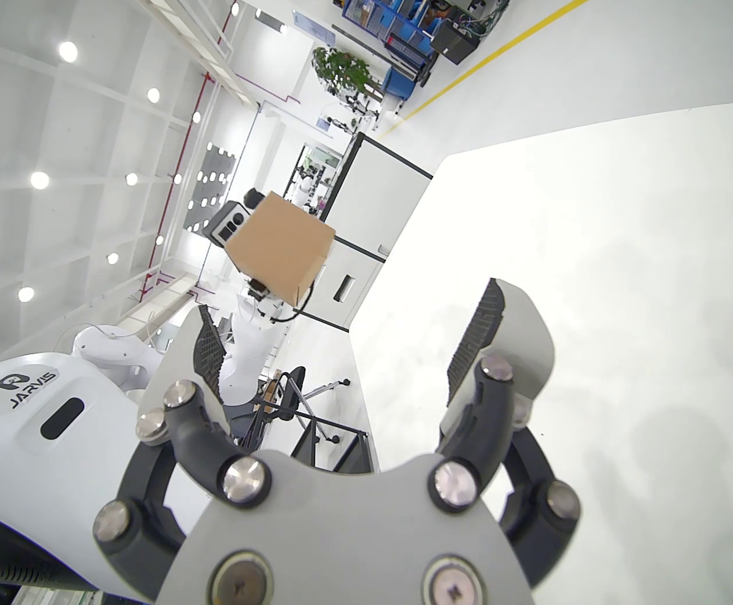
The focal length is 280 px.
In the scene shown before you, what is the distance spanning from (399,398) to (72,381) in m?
0.50

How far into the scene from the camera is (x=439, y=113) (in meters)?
2.68

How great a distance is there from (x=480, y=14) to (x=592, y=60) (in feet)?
7.16

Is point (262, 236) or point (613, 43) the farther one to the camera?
point (613, 43)

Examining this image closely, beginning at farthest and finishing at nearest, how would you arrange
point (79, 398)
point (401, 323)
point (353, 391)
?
1. point (353, 391)
2. point (401, 323)
3. point (79, 398)

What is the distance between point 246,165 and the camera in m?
5.36

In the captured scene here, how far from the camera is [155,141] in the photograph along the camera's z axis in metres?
4.30

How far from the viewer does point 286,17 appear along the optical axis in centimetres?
346.9

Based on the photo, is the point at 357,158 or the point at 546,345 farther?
the point at 357,158

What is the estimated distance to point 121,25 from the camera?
280.2 centimetres

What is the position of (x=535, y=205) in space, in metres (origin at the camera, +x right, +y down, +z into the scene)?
(0.238, -0.138, 0.383)

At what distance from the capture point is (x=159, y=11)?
298.0cm

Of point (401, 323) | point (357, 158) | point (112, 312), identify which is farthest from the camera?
point (112, 312)

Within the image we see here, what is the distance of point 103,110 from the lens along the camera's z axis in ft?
10.46

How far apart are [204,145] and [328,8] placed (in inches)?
132.94

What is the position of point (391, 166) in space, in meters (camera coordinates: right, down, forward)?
(0.083, -0.476, 0.944)

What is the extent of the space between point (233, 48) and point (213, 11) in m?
0.88

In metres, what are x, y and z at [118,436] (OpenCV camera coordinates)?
(-0.350, 0.190, 0.371)

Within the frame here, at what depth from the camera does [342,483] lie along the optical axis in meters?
0.06

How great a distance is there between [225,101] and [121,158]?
2.27 metres

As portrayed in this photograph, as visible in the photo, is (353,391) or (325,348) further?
(325,348)

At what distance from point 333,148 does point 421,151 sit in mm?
3415

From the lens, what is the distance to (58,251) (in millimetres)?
3445
